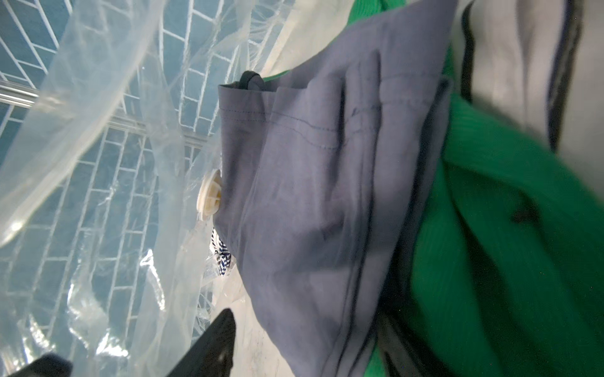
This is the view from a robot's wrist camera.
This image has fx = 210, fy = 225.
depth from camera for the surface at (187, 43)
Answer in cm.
40.5 cm.
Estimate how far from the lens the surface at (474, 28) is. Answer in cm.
7.3 cm.
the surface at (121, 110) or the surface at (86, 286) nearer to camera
The surface at (86, 286).
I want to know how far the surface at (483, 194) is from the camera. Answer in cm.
6.5 cm.
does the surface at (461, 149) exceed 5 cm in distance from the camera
Yes.
